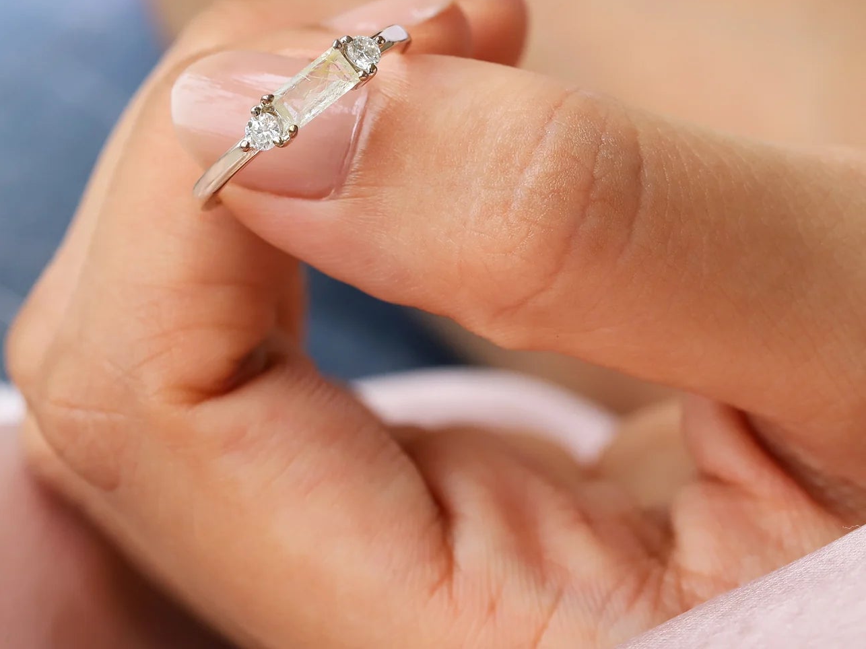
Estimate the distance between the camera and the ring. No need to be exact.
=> 0.12 m
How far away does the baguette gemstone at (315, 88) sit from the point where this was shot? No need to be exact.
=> 0.12 m
